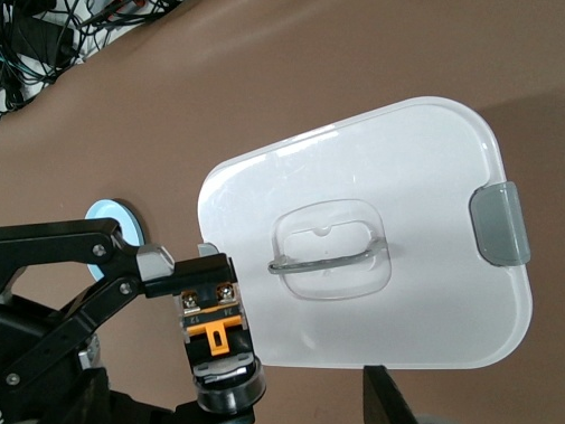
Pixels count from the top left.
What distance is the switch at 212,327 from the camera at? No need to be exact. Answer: 182 mm
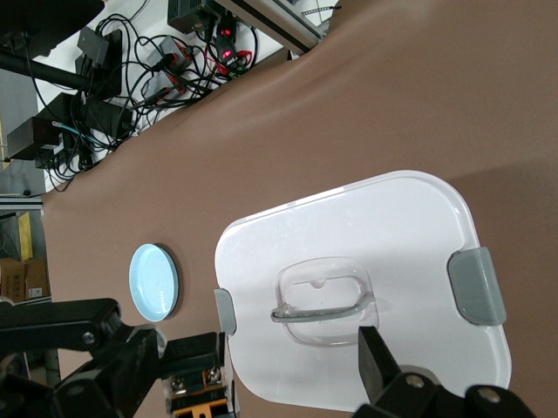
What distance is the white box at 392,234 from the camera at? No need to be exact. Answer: 329 mm
